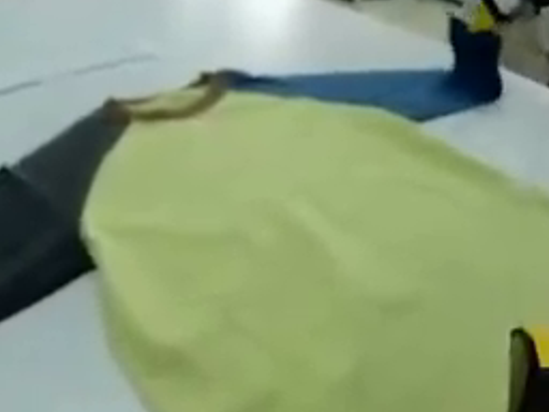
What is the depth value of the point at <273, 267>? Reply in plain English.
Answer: Along the camera's viewing axis, the point at <273, 267> is 28.2 cm out.
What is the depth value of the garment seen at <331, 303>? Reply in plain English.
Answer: Along the camera's viewing axis, the garment seen at <331, 303> is 26.3 cm out.
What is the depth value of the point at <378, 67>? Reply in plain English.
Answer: Along the camera's viewing axis, the point at <378, 67> is 57.6 cm out.
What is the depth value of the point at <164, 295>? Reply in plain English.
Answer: Along the camera's viewing axis, the point at <164, 295> is 25.6 cm out.
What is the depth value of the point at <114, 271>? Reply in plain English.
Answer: Along the camera's viewing axis, the point at <114, 271> is 26.3 cm out.
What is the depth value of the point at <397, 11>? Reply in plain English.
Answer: Along the camera's viewing axis, the point at <397, 11> is 392.2 cm out.
